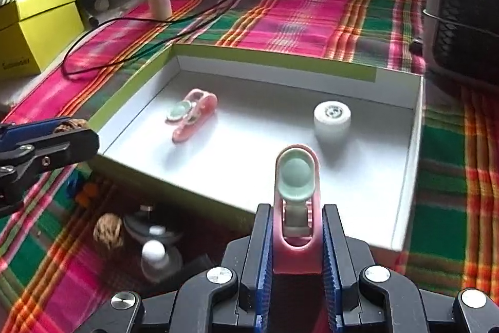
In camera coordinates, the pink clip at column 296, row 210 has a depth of four inches.
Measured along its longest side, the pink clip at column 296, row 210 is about two inches.
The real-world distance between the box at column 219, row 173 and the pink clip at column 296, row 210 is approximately five inches.
